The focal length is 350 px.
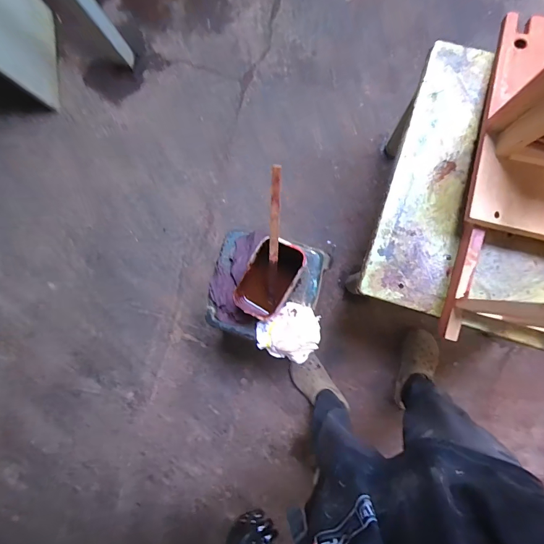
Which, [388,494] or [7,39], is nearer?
[388,494]

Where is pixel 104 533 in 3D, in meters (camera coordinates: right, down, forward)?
(-0.606, 0.946, 1.267)

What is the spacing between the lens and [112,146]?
1418mm

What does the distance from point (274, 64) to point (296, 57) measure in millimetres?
89

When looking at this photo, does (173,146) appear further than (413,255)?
Yes

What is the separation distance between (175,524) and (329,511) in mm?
1088

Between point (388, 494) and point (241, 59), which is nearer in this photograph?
point (388, 494)

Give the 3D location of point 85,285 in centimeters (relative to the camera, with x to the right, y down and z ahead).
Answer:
(-72.4, 5.4, 135.8)

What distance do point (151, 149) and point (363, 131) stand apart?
834mm

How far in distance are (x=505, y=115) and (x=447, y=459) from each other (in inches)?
24.46

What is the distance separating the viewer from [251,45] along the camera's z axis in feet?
4.57

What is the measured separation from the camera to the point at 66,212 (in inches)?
54.23

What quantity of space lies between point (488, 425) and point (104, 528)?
1414 millimetres

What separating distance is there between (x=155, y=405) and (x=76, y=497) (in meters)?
0.38

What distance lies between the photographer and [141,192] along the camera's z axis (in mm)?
1373

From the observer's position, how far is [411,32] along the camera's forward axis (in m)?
1.33

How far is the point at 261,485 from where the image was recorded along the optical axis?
1272 mm

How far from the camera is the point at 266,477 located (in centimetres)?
127.5

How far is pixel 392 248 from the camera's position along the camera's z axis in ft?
2.55

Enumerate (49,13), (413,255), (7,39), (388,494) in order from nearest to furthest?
(388,494), (413,255), (7,39), (49,13)

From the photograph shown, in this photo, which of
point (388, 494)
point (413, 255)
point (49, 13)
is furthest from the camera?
point (49, 13)

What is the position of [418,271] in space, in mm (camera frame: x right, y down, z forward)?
(323, -1, 771)

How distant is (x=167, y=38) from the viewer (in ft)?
4.71
